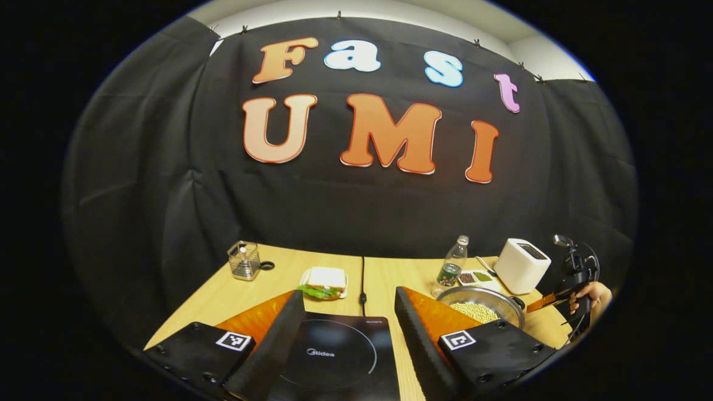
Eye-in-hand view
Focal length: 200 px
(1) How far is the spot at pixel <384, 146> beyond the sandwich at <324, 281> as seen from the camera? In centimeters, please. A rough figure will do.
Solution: 11
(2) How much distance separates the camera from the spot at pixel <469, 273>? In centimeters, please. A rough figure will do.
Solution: 59
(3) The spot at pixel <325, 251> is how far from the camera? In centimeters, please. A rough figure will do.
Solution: 73
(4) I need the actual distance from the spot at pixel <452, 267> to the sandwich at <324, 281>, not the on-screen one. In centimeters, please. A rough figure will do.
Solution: 36
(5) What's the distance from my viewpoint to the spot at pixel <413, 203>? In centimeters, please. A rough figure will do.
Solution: 65
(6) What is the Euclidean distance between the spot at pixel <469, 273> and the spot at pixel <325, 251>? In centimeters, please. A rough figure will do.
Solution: 57
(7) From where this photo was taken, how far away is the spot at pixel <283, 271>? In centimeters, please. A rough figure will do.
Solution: 56
